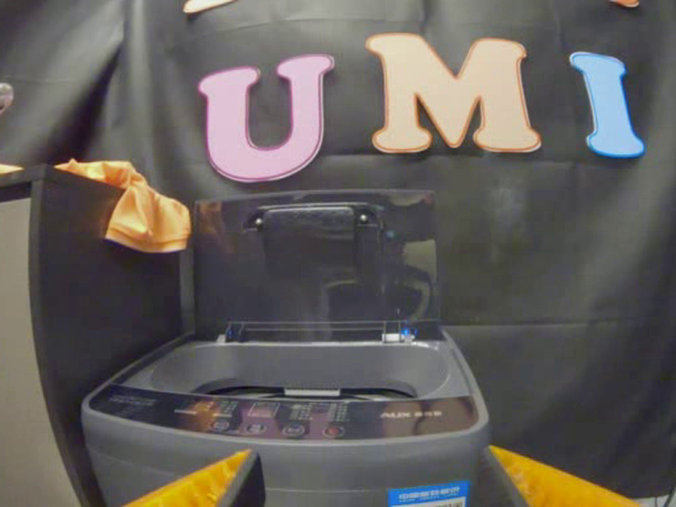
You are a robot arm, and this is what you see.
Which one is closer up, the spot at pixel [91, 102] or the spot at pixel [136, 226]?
The spot at pixel [136, 226]

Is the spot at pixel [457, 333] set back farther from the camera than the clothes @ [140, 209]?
Yes

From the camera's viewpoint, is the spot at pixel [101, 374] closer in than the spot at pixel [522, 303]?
Yes

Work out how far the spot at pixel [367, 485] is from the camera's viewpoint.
About 241 millimeters

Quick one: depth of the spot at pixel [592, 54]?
About 739 millimeters

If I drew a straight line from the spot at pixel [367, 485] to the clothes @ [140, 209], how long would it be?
About 405 millimeters

